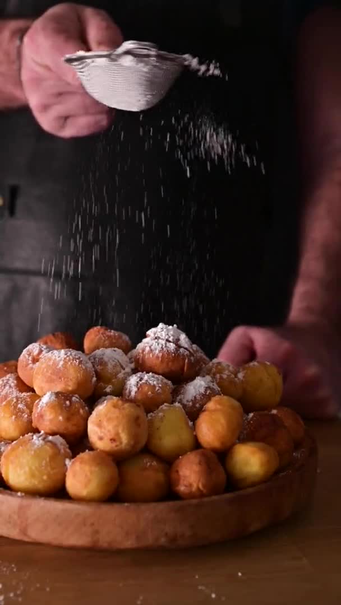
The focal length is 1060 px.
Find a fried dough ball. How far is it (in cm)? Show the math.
Pixel: (167, 354)
Edges: (140, 342), (199, 369)
Size in the image = √((199 − 140)² + (369 − 342)²) = 65 px
Real size ≈ 3.6 cm
Depth = focal length × real size / size in the image = 1060 × 3.6 / 65 = 58.7 cm
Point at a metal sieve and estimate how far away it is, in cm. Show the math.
Pixel: (128, 74)
Edges: (65, 61), (179, 74)
Size in the image = √((179 − 65)² + (74 − 61)²) = 115 px
Real size ≈ 9.2 cm
Depth = focal length × real size / size in the image = 1060 × 9.2 / 115 = 84.8 cm
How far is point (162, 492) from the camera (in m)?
0.534
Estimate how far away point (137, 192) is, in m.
0.854
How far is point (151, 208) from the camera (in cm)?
85.9
